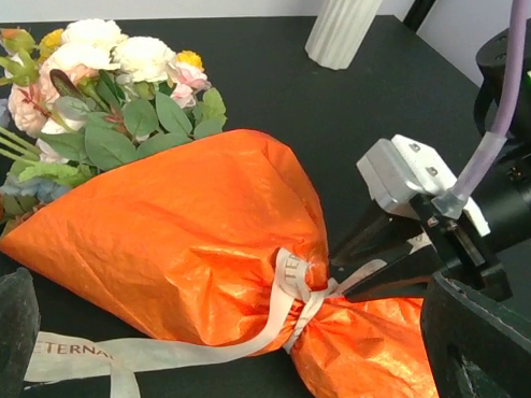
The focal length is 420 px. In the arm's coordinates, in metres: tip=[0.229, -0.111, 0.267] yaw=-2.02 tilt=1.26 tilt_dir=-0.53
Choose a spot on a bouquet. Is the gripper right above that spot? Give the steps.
Bouquet: pixel (209, 258)
Spot straight below the gripper: below the picture
Offset right in the picture ≈ 0.025 m
Offset up in the picture ≈ 0.126 m
Picture right, in the arm's axes = (cos(yaw), sin(yaw)) = (cos(-2.02), sin(-2.02)) = (-0.434, -0.901)
Picture up, in the arm's axes = (-sin(yaw), cos(yaw)) = (0.901, -0.434)
Move = offset right * picture right + offset up * picture up = 0.025 * (-0.434, -0.901) + 0.126 * (0.901, -0.434) = (0.103, -0.077) m
Target = tip + move = (0.229, -0.111) + (0.103, -0.077) = (0.332, -0.188) m
Length of the move = sqrt(0.103^2 + (-0.077)^2) = 0.129 m
Lined up (within 0.02 m)? 0.129 >= 0.02, so no
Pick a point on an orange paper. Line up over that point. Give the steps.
Orange paper: pixel (168, 240)
Spot straight below the gripper: below the picture
Offset right in the picture ≈ -0.007 m
Offset up in the picture ≈ 0.133 m
Picture right, in the arm's axes = (cos(yaw), sin(yaw)) = (cos(-2.02), sin(-2.02)) = (-0.434, -0.901)
Picture up, in the arm's axes = (-sin(yaw), cos(yaw)) = (0.901, -0.434)
Move = offset right * picture right + offset up * picture up = -0.007 * (-0.434, -0.901) + 0.133 * (0.901, -0.434) = (0.123, -0.051) m
Target = tip + move = (0.229, -0.111) + (0.123, -0.051) = (0.352, -0.162) m
Length of the move = sqrt(0.123^2 + (-0.051)^2) = 0.133 m
Lined up before the move (within 0.02 m)? 0.133 >= 0.02, so no
